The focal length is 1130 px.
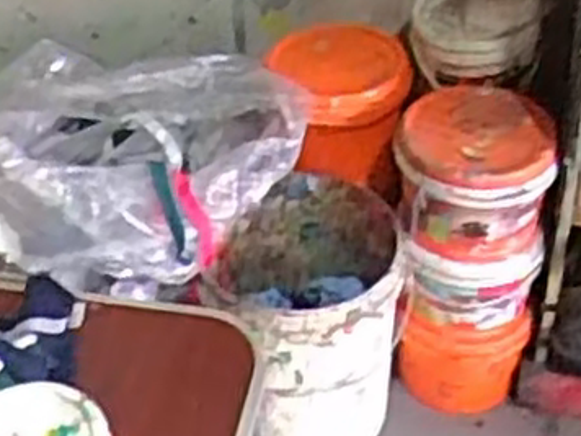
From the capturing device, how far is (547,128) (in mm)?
1572

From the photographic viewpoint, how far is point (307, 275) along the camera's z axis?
1.820m

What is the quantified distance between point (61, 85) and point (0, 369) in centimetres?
76.2

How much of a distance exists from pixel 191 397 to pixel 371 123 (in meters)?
0.746

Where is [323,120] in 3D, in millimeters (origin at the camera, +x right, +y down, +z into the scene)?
(49, -146, 1690)

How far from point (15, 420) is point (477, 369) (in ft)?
3.538

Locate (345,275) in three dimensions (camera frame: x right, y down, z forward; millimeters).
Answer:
(86, 90, 1822)

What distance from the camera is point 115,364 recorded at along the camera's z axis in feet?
3.521

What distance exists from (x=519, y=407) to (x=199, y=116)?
0.700m

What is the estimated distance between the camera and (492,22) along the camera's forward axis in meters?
1.681

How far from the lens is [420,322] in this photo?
1750 millimetres

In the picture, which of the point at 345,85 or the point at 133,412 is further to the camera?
the point at 345,85

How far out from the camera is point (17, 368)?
1006mm

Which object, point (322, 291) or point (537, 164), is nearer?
point (537, 164)

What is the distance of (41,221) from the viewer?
1507 mm

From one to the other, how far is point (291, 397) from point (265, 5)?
2.227 feet

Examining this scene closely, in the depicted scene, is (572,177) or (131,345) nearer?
(131,345)

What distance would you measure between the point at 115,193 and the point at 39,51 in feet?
1.091

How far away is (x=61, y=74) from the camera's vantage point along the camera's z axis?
5.549 ft

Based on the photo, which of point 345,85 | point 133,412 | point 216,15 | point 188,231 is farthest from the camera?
point 216,15

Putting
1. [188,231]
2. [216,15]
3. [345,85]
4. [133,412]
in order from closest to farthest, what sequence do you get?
[133,412], [188,231], [345,85], [216,15]

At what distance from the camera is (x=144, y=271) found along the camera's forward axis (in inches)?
62.36

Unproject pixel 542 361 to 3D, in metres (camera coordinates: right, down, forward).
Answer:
(0.387, 0.221, 1.810)
